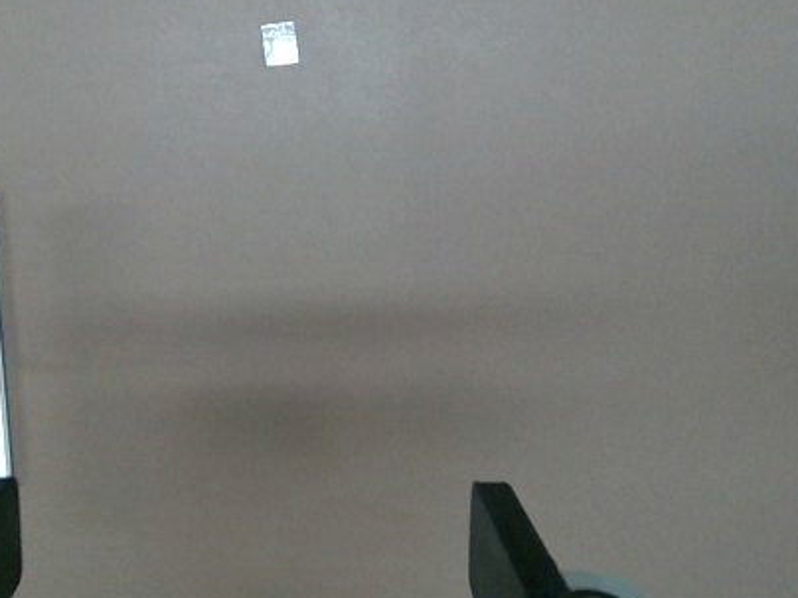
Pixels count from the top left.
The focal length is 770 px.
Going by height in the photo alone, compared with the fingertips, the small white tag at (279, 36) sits higher.
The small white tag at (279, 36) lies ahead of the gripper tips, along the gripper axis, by 0.410 meters.
